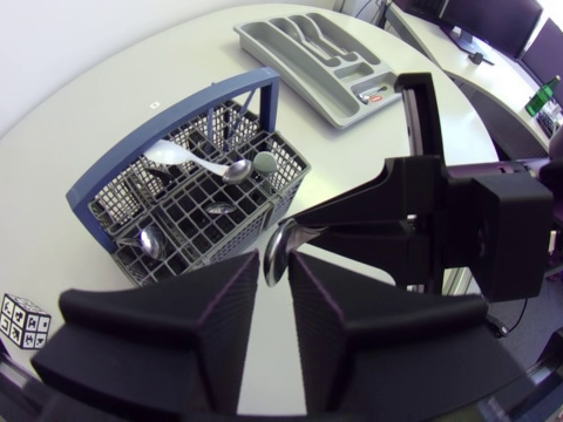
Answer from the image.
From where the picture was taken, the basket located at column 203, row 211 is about 24.6 cm away.
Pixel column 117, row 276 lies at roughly 31.1 cm from the camera.
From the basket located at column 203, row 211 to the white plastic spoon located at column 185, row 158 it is 6.7 cm.
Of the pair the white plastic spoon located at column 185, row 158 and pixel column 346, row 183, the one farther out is pixel column 346, row 183.
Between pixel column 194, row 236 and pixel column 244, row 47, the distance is 50.2 cm.
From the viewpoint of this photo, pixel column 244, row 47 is 53.2 cm away.
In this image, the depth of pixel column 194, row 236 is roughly 23.5 cm.
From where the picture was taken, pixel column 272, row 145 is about 28.7 cm away.
